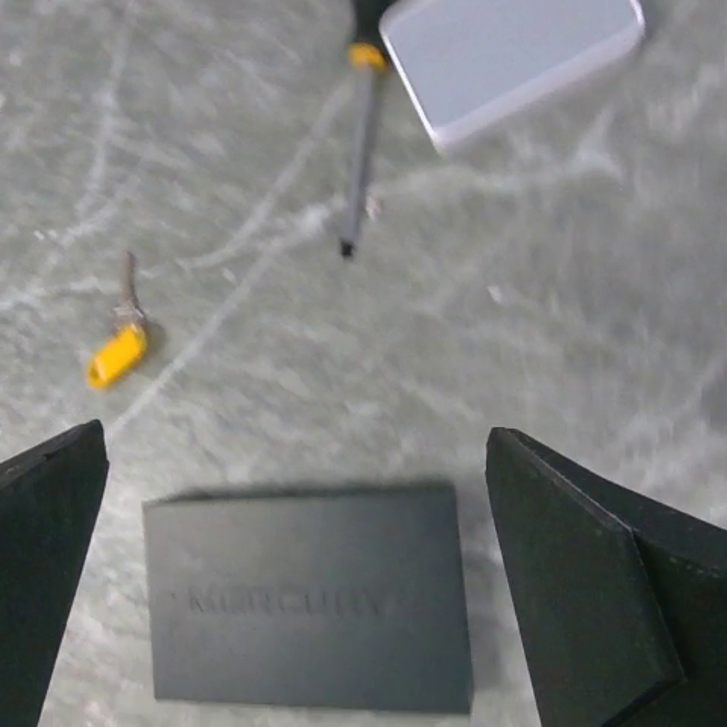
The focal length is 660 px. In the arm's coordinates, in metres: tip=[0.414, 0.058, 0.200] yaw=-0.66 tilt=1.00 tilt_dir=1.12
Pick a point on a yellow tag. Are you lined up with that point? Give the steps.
Yellow tag: at (120, 352)
Spot straight below the gripper: (425, 432)
Offset right in the image ≈ -0.168 m
Offset up in the image ≈ 0.043 m
Image right, in the arm's axes = (cos(yaw), sin(yaw)) = (cos(-0.66), sin(-0.66)) = (0.790, -0.613)
Image up, in the arm's axes = (-sin(yaw), cos(yaw)) = (0.613, 0.790)
Move = offset right × image right + offset up × image up = -0.168 × (0.790, -0.613) + 0.043 × (0.613, 0.790) = (-0.106, 0.137) m
New position = tip + move = (0.414, 0.058) + (-0.106, 0.137) = (0.308, 0.195) m
Distance to move = √((-0.106)² + 0.137²) = 0.173 m
Lined up (within 0.02 m)? 0.173 ≥ 0.02, so no
